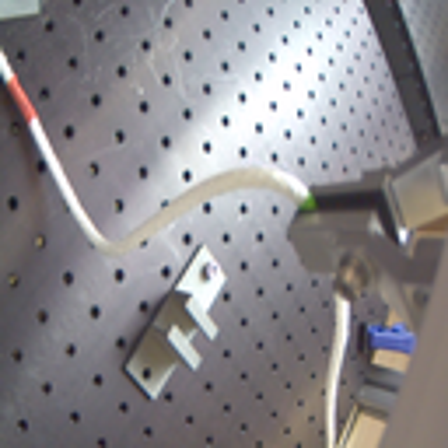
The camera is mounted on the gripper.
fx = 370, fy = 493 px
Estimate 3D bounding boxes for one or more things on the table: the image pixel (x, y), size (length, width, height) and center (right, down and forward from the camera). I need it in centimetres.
silver metal bracket: [166, 344], [8.9, 3.2, 2.9], [-2.7, 5.2, 24.9] cm

